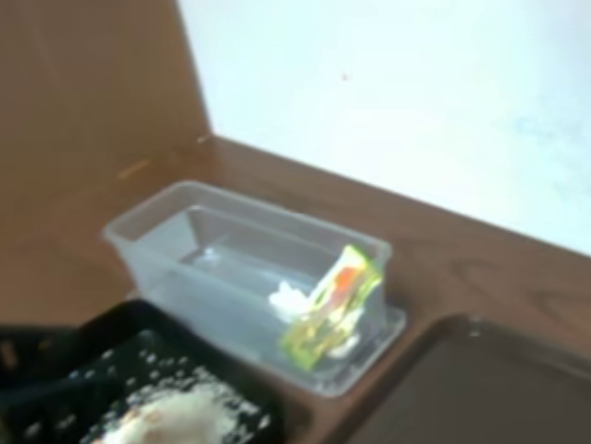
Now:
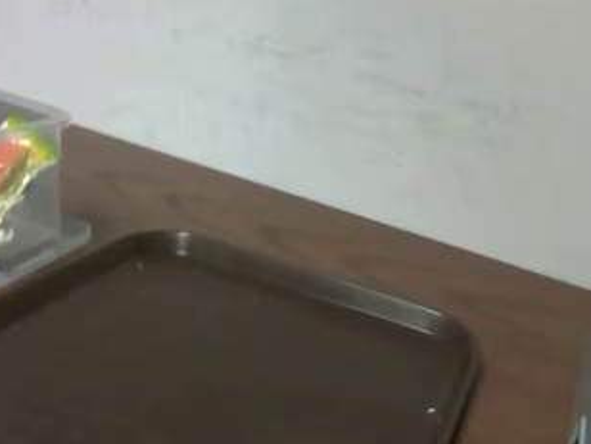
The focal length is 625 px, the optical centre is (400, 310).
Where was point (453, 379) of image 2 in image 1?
out of view
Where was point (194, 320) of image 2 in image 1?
[490, 405]
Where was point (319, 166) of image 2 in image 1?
[577, 223]
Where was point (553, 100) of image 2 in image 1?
out of view
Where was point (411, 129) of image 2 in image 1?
out of view
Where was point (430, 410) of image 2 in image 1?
out of view
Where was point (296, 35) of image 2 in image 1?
[553, 117]
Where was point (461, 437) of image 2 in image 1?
out of view
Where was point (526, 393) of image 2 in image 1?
out of view
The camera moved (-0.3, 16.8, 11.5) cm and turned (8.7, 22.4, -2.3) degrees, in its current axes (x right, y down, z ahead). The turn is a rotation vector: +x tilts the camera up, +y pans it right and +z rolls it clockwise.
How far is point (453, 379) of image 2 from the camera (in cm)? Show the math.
In image 1: out of view, so can't triangulate
Depth ~ 42.6 cm
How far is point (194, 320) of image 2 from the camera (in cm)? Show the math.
In image 1: (490, 405)
Lens distortion: small
With the camera's turn undone = (490, 405) rotated by (-8.7, -22.4, 2.3) degrees = (234, 508)
Shift in y = 508 - 320 = 188 px
Pixels from centre = 508 - 310 = 198 px
Depth = (focal length * move down - pixels from centre * move ahead) / shift = (625 * 16.8 - 198 * 11.5) / 188 = (10500 - 2277) / 188 = 8223 / 188 = 43.7 cm
